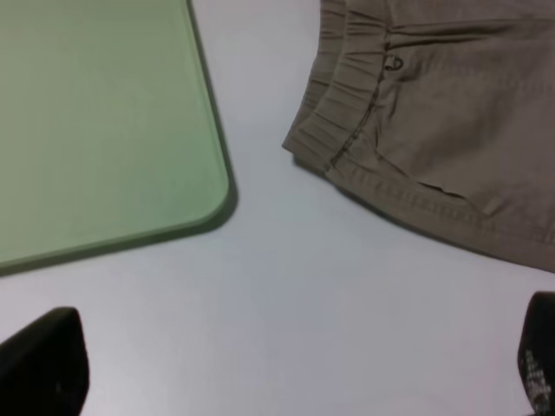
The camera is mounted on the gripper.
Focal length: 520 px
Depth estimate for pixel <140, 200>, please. Around 41.8 cm.
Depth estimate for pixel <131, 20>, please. Around 51.6 cm.
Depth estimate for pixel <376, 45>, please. Around 45.7 cm.
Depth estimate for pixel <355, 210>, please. Around 41.9 cm.
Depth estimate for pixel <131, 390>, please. Around 34.9 cm.
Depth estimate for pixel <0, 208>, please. Around 41.1 cm.
